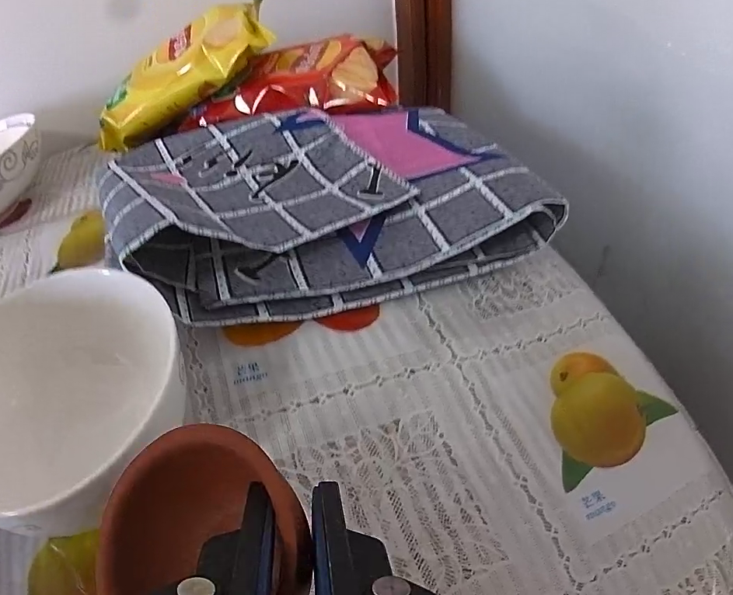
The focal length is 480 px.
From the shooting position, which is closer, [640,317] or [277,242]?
[277,242]

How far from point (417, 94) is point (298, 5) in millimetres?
187

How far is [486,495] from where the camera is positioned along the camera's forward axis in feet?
0.590

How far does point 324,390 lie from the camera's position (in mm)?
217

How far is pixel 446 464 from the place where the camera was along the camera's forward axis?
190mm

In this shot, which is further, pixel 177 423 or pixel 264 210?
pixel 264 210

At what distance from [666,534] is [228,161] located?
0.326 m

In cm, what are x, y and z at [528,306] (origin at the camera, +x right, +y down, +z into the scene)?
(9.2, 0.3, 26.1)

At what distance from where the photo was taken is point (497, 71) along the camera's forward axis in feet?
1.555

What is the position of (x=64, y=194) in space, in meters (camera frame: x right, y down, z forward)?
(-0.271, -0.106, 0.372)

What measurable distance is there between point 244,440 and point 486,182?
21.8 cm

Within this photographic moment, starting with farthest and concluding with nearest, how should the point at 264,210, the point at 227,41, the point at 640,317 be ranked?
the point at 640,317, the point at 227,41, the point at 264,210

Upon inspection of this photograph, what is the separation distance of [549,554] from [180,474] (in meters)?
0.143

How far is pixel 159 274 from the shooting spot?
0.226m

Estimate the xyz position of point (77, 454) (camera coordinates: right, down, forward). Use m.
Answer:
(-0.131, 0.069, 0.181)

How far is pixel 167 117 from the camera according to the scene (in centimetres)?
38.8

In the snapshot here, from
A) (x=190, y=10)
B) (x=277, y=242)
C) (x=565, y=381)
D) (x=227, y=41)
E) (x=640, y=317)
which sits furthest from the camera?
(x=190, y=10)

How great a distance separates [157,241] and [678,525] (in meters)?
0.297

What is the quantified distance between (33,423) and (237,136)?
0.228m

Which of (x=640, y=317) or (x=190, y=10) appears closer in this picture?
(x=640, y=317)

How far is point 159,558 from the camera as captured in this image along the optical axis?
0.102 meters

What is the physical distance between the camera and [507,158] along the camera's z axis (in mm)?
294

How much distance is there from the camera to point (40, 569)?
14.2 centimetres
